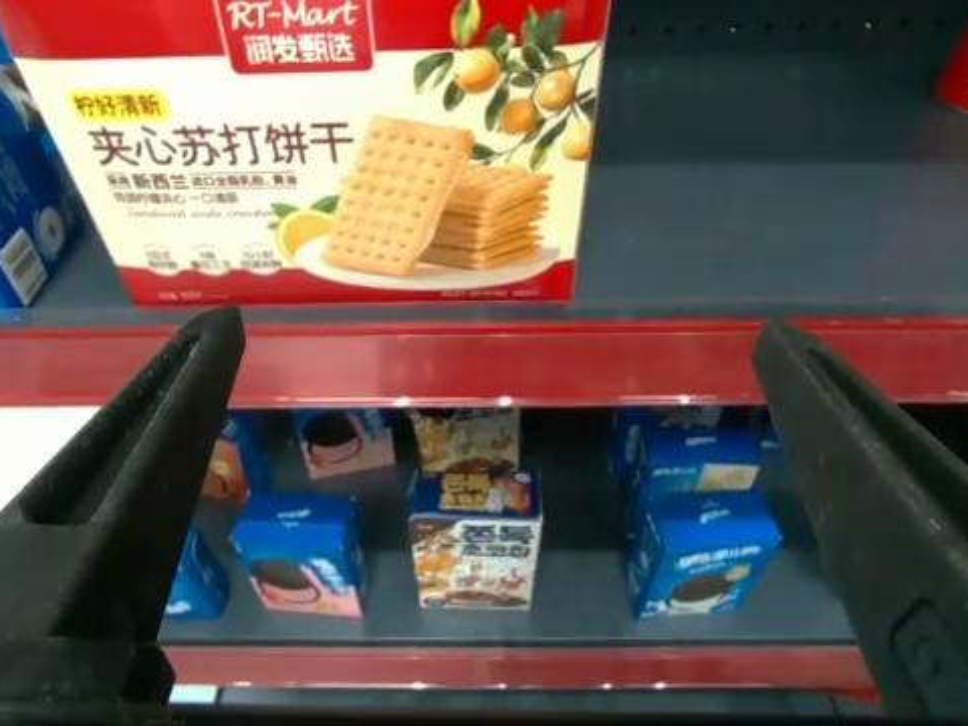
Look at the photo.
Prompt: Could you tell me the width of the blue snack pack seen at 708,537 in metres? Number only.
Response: 0.123

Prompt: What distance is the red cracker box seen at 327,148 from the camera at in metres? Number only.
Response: 0.251

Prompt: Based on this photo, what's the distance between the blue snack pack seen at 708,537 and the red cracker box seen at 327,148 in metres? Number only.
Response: 0.443

